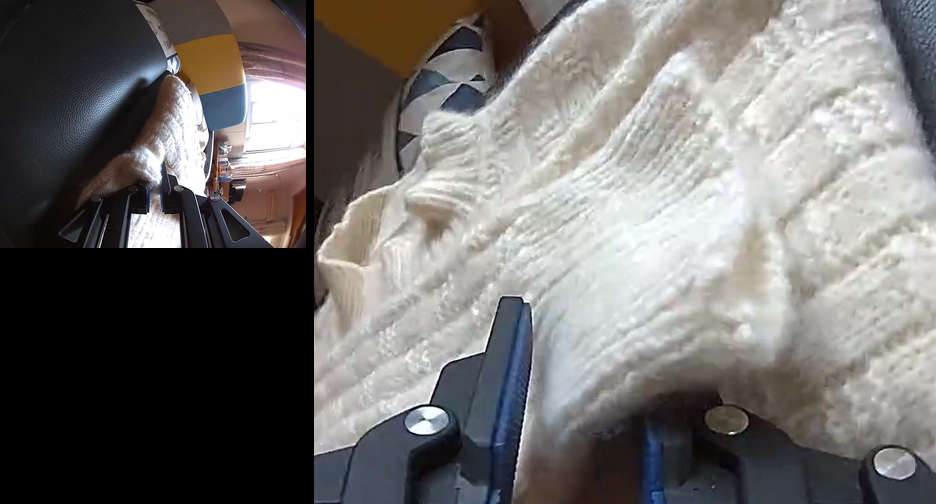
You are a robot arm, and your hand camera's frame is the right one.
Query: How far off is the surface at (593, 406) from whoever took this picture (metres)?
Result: 0.102
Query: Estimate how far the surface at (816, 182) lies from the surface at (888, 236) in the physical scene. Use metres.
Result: 0.019
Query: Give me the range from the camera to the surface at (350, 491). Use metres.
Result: 0.066
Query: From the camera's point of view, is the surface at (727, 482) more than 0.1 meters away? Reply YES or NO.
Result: NO.
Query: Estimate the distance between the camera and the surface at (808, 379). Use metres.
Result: 0.099
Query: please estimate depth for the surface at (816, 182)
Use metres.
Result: 0.105
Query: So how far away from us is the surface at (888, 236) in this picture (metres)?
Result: 0.095
